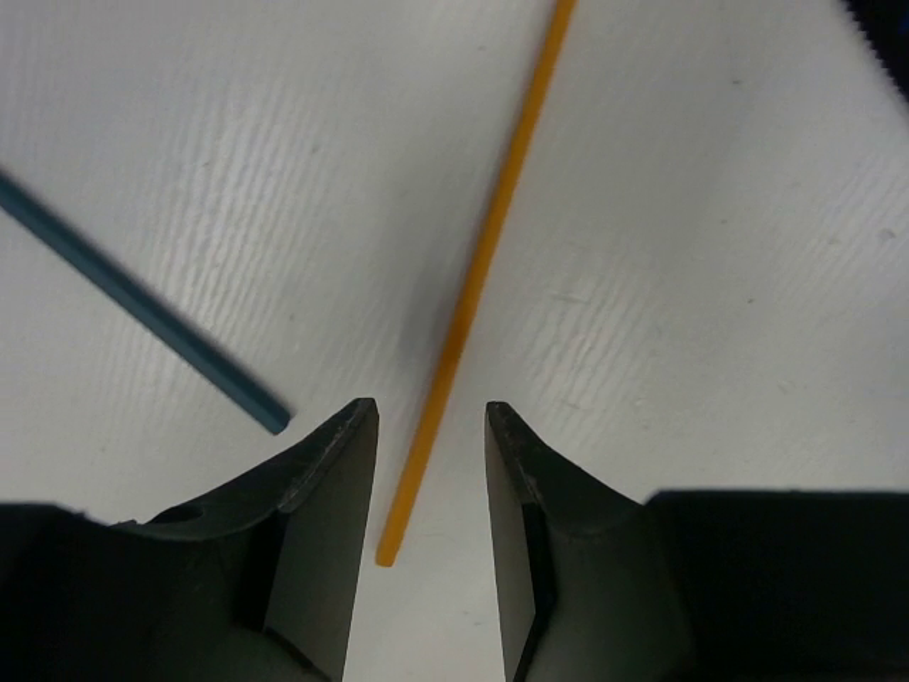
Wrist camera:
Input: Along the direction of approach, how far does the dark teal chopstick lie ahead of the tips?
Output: 3.7 centimeters
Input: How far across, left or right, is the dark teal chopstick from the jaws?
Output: left 10.4 centimeters
